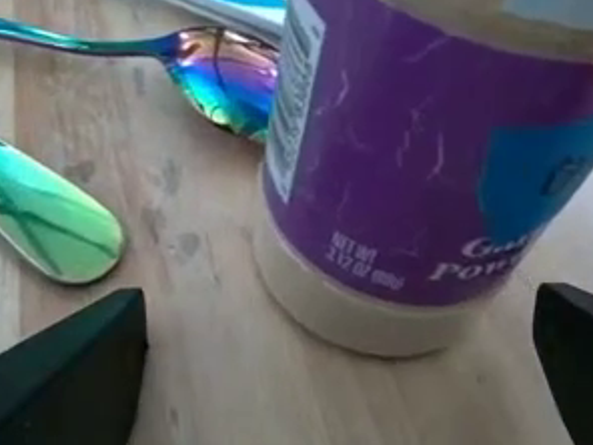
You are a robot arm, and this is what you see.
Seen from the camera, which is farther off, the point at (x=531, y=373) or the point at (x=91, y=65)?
The point at (x=91, y=65) is the more distant one.
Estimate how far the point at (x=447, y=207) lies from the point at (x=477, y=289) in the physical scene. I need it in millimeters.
Around 24 mm.
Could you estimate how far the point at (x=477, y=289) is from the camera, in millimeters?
That's 96 mm.
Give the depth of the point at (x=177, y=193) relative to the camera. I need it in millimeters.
Roughly 129 mm from the viewpoint.
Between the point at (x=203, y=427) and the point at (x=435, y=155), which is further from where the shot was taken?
It would be the point at (x=203, y=427).
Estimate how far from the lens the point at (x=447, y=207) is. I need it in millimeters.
77 mm.
